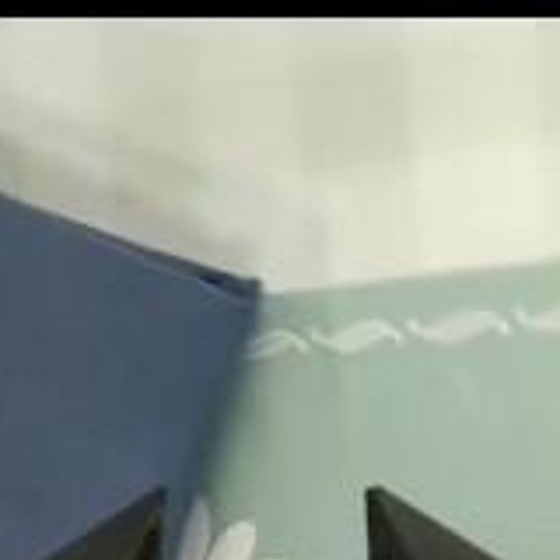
how far away is the surface at (439, 393) from the camera in this shot
Tell me briefly.
Somewhere near 28.2 centimetres.

the depth at the surface at (1, 155)? Tell me briefly.
Roughly 35.2 centimetres from the viewpoint.

How far is the surface at (544, 491) to the surface at (134, 505)? Tell me briefly.
Looks like 15.6 centimetres.

From the camera's point of view, is the surface at (134, 505) or the surface at (292, 334) farther away? Tell me briefly.
the surface at (292, 334)

Measure the straight-line distance from the surface at (292, 334) to the surface at (1, 155). Tell me briefly.
~15.3 centimetres

